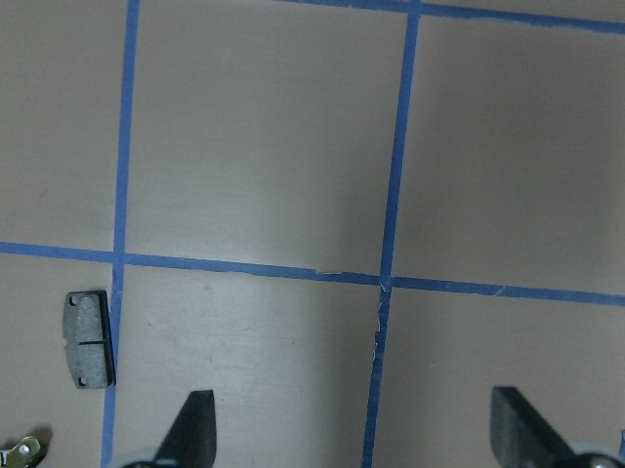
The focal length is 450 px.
If I want the fingers aimed exactly at the blue tape at (120,165), how do I shift them without going forward (mm)? Return JSON. Use signs: + is right and up.

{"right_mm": -186, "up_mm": 92}

If I'm looking through this camera, how far away is the blue tape at (120,165) (mm)? Return JSON.

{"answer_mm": 399}

